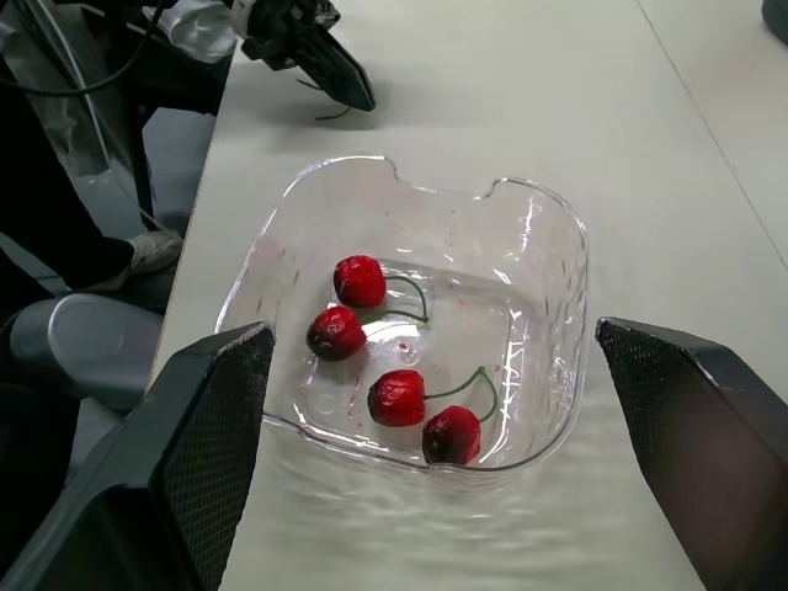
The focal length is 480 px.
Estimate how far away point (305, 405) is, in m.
0.259
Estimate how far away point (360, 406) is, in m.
0.256
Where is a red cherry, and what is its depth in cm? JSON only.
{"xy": [335, 335], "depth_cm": 25.8}
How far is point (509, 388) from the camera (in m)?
0.258
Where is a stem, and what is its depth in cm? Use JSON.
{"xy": [480, 372], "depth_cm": 26.5}
